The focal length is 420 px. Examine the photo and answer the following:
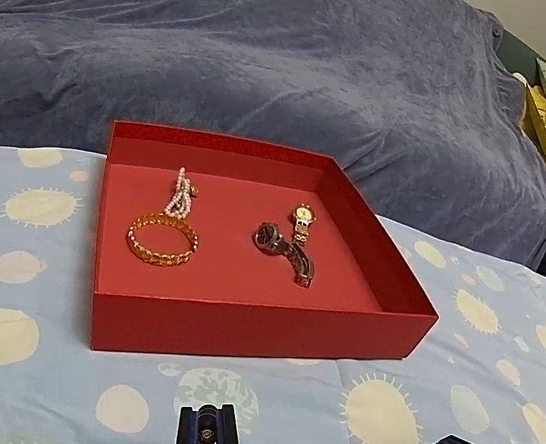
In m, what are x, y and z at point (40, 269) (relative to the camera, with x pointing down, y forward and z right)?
(0.028, 0.265, -0.161)

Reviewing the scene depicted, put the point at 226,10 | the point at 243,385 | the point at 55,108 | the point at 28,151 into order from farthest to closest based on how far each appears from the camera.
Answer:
the point at 226,10 > the point at 55,108 > the point at 28,151 > the point at 243,385

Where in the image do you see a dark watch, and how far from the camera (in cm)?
[283,250], 37.4 cm

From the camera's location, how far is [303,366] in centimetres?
27.8

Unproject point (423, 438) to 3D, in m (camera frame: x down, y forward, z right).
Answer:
(0.145, 0.260, 0.112)

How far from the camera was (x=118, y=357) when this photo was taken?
0.758 feet

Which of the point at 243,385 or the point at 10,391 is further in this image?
the point at 243,385

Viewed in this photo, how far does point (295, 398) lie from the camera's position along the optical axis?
0.25 m

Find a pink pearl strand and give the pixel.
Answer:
(180, 193)

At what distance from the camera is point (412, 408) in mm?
280

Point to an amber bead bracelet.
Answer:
(161, 241)

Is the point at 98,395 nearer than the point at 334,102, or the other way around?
the point at 98,395

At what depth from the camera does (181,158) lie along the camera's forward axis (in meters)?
0.43

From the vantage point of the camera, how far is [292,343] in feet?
0.88

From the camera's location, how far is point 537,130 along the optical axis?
1.34m

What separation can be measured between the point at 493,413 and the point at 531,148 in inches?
49.08

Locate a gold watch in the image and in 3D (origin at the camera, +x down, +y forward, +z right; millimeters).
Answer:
(302, 219), at (-3, 419, 29)

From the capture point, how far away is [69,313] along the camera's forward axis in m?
0.24

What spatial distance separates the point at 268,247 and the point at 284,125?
0.55m

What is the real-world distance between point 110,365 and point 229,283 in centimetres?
12.0

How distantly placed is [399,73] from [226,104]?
0.67 meters
